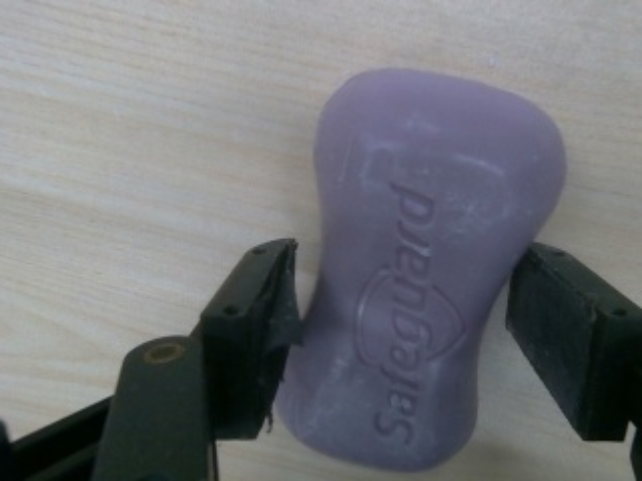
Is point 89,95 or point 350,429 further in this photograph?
point 89,95

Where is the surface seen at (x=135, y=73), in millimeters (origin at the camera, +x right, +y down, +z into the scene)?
(-46, -42, 113)

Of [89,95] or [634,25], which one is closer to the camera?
[634,25]

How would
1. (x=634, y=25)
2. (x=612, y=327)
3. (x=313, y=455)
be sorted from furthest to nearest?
(x=313, y=455) → (x=634, y=25) → (x=612, y=327)

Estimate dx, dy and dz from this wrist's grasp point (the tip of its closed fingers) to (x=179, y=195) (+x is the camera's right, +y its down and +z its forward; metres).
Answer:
(-0.057, -0.019, 0.011)

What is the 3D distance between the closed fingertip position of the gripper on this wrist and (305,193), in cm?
3.0

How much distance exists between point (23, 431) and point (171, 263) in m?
0.09

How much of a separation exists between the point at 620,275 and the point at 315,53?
9.6cm

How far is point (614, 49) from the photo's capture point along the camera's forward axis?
91 millimetres

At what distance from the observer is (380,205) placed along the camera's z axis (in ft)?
0.24

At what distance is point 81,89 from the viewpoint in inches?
4.63

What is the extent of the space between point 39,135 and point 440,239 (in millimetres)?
112

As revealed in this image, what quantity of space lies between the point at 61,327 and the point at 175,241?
0.168 feet

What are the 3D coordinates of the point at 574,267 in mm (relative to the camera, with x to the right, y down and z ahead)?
(48, 5, 78)

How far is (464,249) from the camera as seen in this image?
0.240 ft

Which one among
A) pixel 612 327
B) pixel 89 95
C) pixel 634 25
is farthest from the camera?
pixel 89 95

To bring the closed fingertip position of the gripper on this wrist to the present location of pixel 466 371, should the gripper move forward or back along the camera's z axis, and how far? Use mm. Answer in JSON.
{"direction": "back", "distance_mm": 30}

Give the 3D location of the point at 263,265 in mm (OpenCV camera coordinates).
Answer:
(-11, 5, 85)

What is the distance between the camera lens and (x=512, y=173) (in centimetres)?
8.4

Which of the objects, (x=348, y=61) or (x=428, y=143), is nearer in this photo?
(x=428, y=143)

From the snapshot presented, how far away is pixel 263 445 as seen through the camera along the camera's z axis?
0.468 ft

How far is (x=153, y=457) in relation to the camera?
4.9cm

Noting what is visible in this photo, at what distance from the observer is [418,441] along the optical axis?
93 millimetres

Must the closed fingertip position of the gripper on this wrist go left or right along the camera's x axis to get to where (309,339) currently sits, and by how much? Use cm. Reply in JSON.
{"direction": "left", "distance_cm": 2.2}

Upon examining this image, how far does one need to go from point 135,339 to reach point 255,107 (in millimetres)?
81

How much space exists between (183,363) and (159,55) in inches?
3.18

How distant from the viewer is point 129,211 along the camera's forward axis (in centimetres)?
12.6
